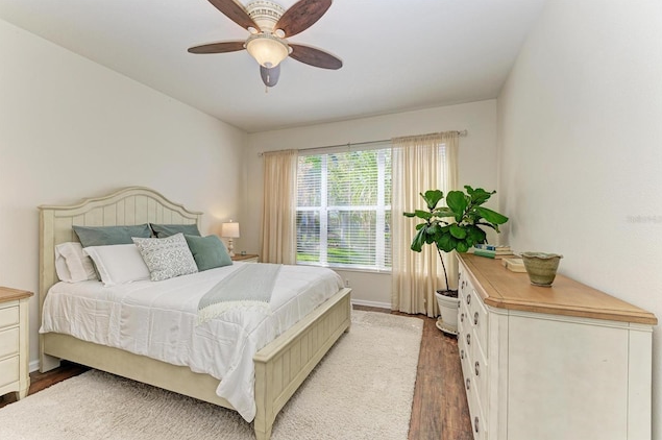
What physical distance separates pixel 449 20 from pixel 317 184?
2.66 meters

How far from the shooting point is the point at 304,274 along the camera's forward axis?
8.39 feet

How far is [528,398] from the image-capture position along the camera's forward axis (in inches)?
40.5

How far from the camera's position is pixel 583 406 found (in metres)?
0.97

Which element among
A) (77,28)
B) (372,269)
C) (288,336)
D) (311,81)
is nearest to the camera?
(288,336)

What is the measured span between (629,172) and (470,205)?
166 centimetres

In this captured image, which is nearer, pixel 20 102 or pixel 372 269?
pixel 20 102

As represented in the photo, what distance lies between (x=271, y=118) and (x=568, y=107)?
11.3 feet

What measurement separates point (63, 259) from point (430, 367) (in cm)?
314

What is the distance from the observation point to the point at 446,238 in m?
2.70

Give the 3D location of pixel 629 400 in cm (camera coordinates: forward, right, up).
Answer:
(93, 98, -59)

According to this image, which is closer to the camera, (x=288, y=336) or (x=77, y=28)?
(x=288, y=336)

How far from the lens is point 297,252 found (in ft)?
14.5

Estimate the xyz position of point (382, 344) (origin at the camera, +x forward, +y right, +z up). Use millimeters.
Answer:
(2722, 493, -1203)

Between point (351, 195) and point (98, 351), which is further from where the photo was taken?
point (351, 195)

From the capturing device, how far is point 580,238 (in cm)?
138

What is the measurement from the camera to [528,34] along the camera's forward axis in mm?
2172

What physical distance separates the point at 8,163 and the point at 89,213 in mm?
613

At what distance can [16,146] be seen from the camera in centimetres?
218

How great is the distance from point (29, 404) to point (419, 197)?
12.8ft

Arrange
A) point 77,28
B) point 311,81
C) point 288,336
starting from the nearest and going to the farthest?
1. point 288,336
2. point 77,28
3. point 311,81

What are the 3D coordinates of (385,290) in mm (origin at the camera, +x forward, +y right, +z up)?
(3929, 755, -982)

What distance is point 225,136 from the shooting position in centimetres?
434
